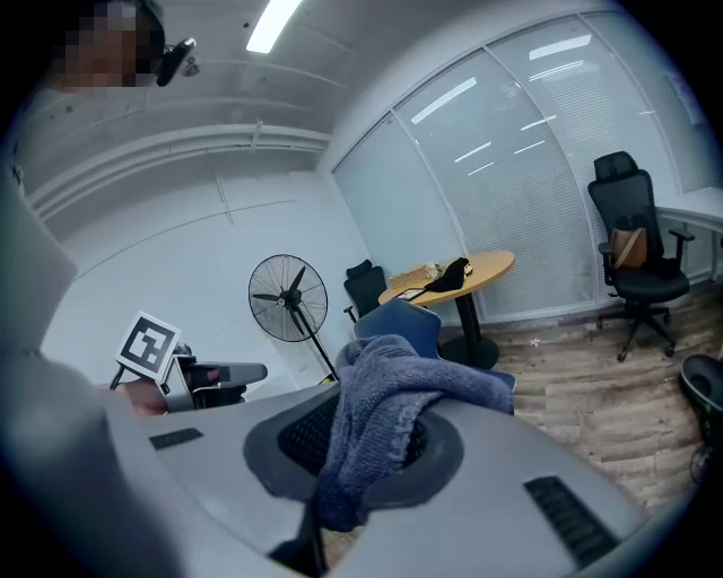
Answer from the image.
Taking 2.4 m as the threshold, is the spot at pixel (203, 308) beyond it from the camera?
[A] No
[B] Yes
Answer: A
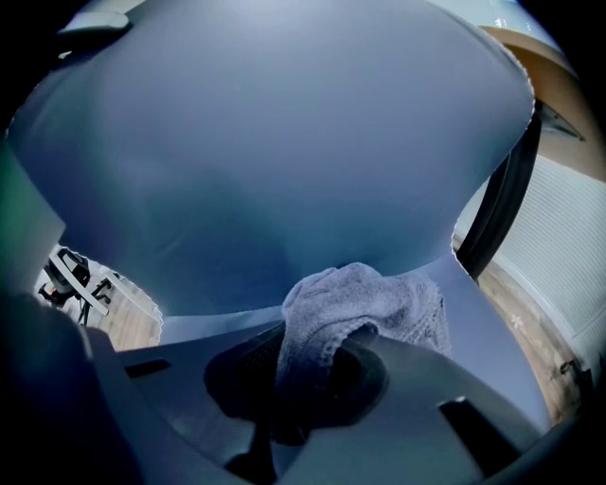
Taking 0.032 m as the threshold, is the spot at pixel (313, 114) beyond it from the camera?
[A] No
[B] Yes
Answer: B
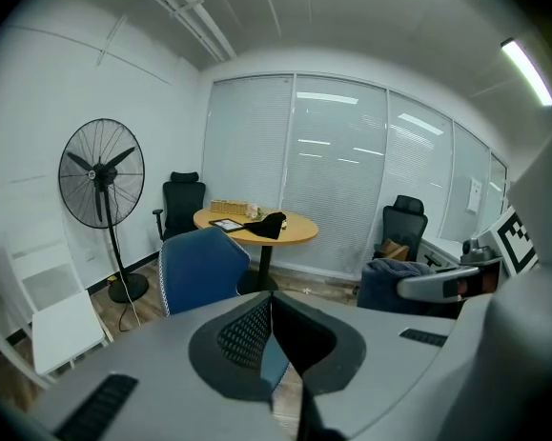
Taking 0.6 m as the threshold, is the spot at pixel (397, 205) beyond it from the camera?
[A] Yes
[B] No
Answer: A
